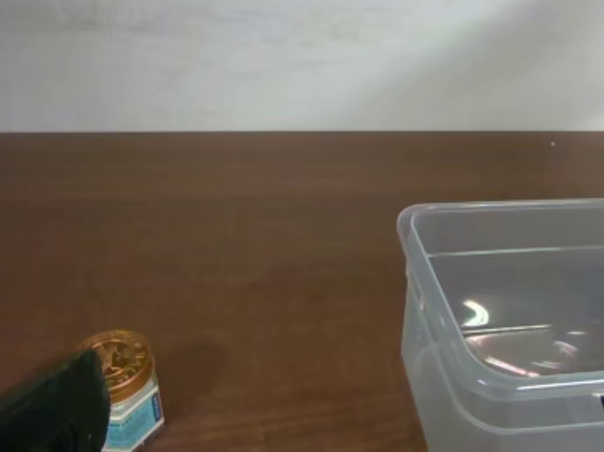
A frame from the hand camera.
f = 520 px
Versus the container at (550, 280), is the small gold-lidded jar further right or further left in the image? left
i'm wondering: would 6.2 inches forward take the fingertips past the container at (550, 280)? no
